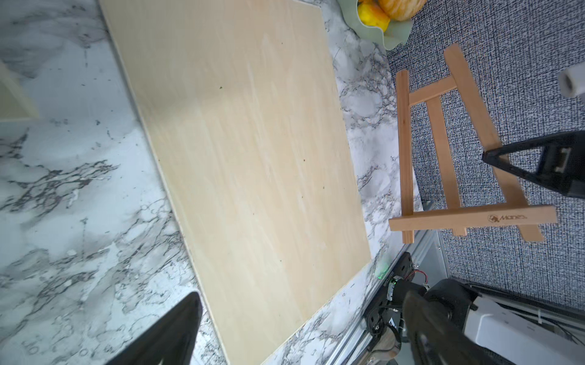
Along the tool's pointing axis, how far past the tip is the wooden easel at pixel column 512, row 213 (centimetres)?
14.1 cm

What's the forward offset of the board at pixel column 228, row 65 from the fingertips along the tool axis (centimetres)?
22.3 cm

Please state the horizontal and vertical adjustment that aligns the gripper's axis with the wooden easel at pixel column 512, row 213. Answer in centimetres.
25.6 cm to the right, 5.0 cm down

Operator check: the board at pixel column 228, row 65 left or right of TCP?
Left

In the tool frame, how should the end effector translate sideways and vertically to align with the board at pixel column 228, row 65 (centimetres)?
8.6 cm to the left, 9.9 cm up

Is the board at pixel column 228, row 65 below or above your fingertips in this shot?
Above

